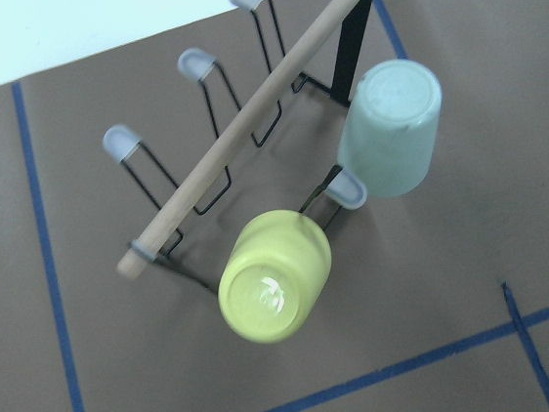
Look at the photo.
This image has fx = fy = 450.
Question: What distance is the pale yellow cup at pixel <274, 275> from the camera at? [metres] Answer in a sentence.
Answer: The pale yellow cup at pixel <274, 275> lies at roughly 0.271 metres from the camera.

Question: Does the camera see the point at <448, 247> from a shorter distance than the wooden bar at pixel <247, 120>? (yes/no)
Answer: no

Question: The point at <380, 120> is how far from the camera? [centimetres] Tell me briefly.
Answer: The depth of the point at <380, 120> is 30.3 centimetres.

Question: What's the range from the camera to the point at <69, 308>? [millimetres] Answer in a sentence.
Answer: From the lens, the point at <69, 308> is about 425 millimetres away.

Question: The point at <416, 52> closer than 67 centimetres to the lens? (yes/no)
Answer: yes

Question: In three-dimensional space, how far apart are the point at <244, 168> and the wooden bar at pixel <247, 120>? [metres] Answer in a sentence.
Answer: The real-world distance between the point at <244, 168> and the wooden bar at pixel <247, 120> is approximately 0.177 metres.

